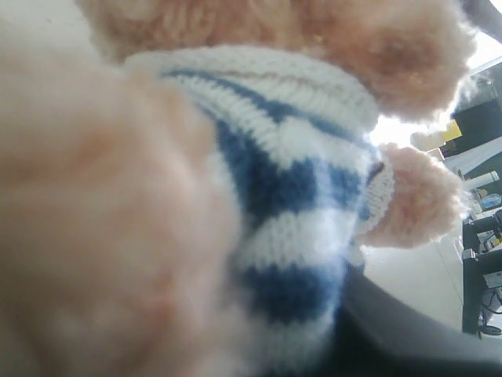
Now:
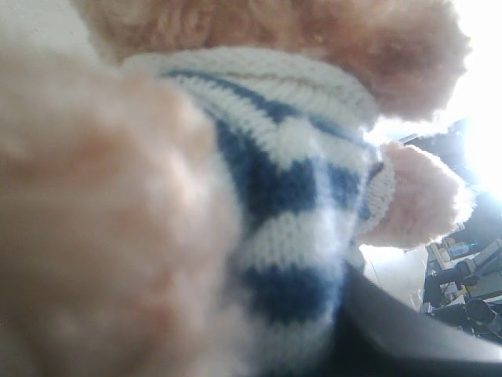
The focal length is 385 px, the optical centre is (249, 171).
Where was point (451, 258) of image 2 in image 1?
[483, 209]
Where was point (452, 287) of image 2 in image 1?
[491, 236]
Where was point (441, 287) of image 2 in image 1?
[478, 235]
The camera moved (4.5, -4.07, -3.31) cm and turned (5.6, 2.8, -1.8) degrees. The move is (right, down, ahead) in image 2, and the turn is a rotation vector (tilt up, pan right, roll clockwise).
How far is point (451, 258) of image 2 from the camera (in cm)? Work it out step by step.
Same point in image 1: (483, 209)
Lens distortion: small
Corrected for the turn = (483, 209) rotated by (-5.6, -2.8, 1.8) degrees = (459, 253)
Shift in x = 459 - 451 = 8 px, too small to triangulate
Depth by eye ~ 296.7 cm
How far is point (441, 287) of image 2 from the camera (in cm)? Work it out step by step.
Same point in image 1: (478, 235)
Lens distortion: small
Corrected for the turn = (478, 235) rotated by (-5.6, -2.8, 1.8) degrees = (455, 279)
Shift in x = 455 - 441 = 14 px
Pixels from centre = 455 - 249 = 206 px
Depth = (focal length * move right - pixels from centre * move ahead) / shift = (385 * 4.5 - 206 * (-3.31)) / 14 = (1732.5 - (-681.86)) / 14 = 2414.36 / 14 = 172.5 cm
